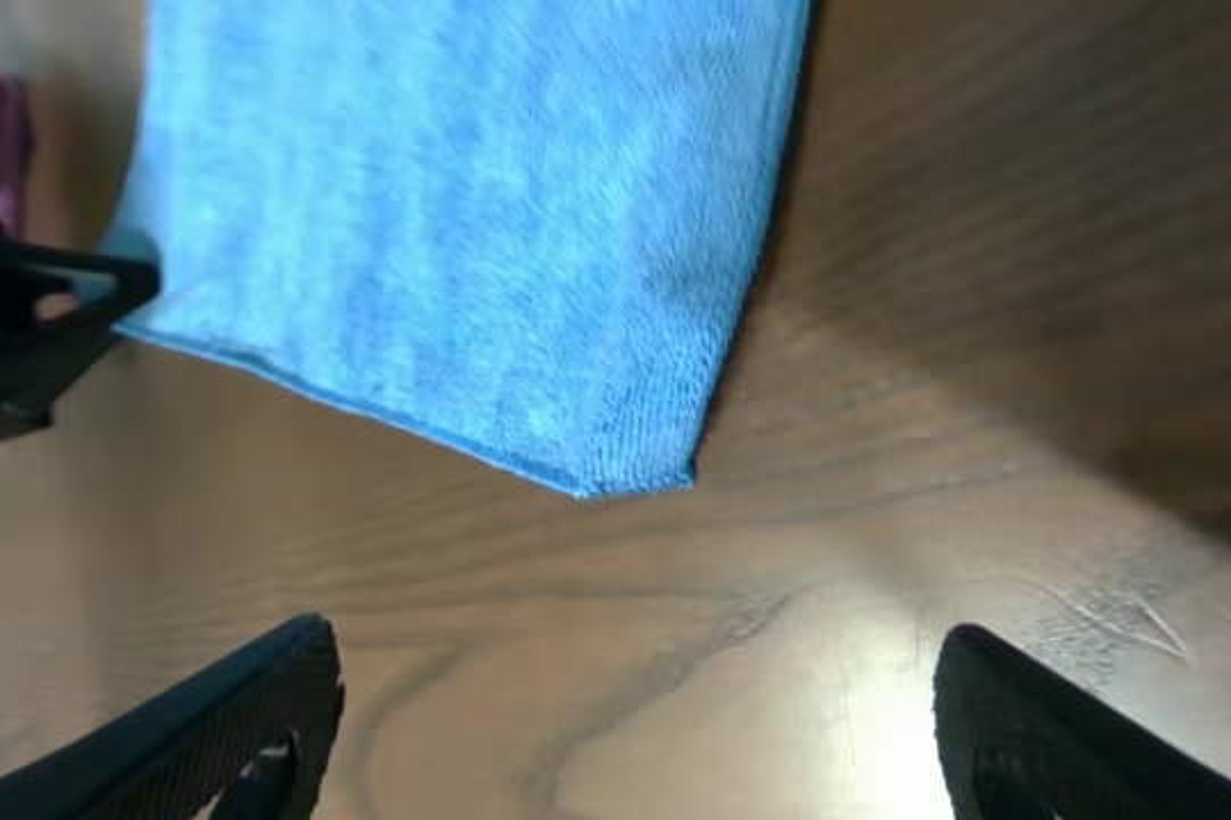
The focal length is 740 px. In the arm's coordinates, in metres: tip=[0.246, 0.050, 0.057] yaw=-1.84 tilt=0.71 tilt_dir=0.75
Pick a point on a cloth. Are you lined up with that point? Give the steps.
Cloth: pixel (447, 194)
Spot straight below the gripper: (830, 558)
Error right in the image ≈ -0.115 m
Error up in the image ≈ 0.085 m
Image right, in the arm's axes = (cos(yaw), sin(yaw)) = (cos(-1.84), sin(-1.84)) = (-0.266, -0.964)
Image up, in the arm's axes = (-sin(yaw), cos(yaw)) = (0.964, -0.266)
Move = error right × image right + error up × image up = -0.115 × (-0.266, -0.964) + 0.085 × (0.964, -0.266) = (0.113, 0.088) m
New position = tip + move = (0.246, 0.050) + (0.113, 0.088) = (0.359, 0.138) m
Distance to move = √(0.113² + 0.088²) = 0.143 m
Lined up (within 0.02 m)? 0.143 ≥ 0.02, so no
